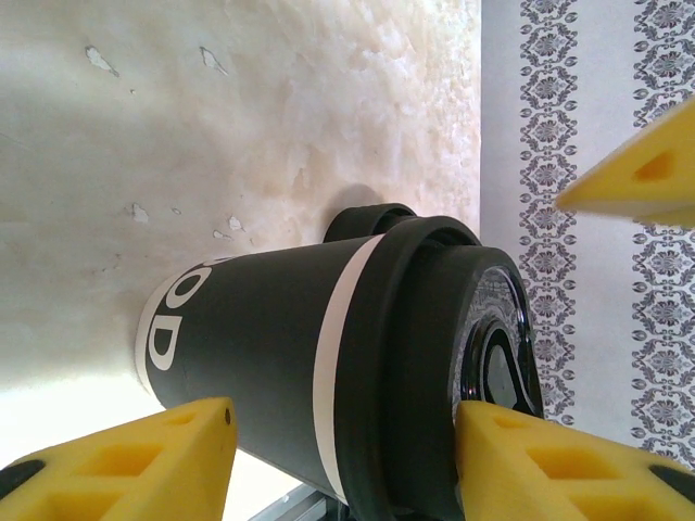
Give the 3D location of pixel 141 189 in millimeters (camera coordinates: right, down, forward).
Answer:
(-75, -28, 160)

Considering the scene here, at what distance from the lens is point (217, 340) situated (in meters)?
0.124

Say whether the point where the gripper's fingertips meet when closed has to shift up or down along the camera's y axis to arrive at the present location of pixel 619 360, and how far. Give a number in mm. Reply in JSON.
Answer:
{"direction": "down", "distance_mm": 86}

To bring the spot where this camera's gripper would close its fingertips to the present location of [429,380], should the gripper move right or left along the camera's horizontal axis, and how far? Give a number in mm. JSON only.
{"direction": "right", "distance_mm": 17}

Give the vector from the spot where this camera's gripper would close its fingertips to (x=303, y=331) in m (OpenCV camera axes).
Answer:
(-0.010, -0.018, 0.008)

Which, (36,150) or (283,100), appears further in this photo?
(283,100)

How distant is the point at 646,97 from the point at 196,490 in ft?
2.115

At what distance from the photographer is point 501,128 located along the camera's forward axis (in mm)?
608

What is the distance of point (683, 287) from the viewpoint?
49.3 centimetres

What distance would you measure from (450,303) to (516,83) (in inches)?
24.12

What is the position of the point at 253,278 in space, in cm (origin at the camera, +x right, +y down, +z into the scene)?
(-2.6, 0.4, 12.9)

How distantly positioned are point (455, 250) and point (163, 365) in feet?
0.338

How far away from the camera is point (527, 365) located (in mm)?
133

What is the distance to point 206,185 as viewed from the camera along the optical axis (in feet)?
0.609

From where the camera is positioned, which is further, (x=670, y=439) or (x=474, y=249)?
(x=670, y=439)

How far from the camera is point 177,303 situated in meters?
0.148

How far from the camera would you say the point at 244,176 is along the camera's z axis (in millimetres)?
205

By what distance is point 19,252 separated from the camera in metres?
0.127

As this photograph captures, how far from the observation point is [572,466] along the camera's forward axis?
0.230 feet

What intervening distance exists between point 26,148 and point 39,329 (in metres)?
0.056

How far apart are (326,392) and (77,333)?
98mm

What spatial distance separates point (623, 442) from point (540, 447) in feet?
1.914

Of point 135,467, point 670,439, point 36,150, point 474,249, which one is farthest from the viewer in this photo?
point 670,439

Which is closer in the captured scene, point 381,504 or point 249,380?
point 381,504

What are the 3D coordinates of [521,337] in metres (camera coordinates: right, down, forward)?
(0.056, 0.023, 0.132)

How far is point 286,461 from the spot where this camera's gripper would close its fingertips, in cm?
2.8

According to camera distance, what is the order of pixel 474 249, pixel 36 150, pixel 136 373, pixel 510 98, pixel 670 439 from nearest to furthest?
pixel 474 249, pixel 36 150, pixel 136 373, pixel 670 439, pixel 510 98
